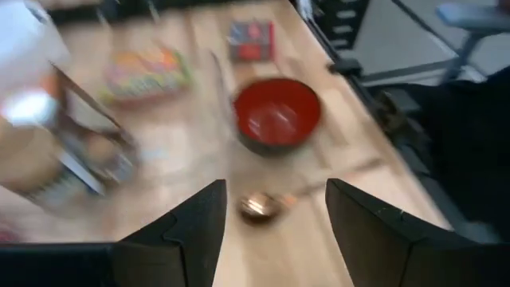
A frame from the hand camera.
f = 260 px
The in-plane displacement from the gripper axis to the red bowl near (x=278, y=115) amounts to 2 cm to the right and 3 cm down.
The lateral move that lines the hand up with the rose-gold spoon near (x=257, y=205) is 1 cm to the left.
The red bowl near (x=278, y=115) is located 26 cm from the end effector's fingertips.
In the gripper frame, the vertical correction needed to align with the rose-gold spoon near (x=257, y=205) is 11 cm down.
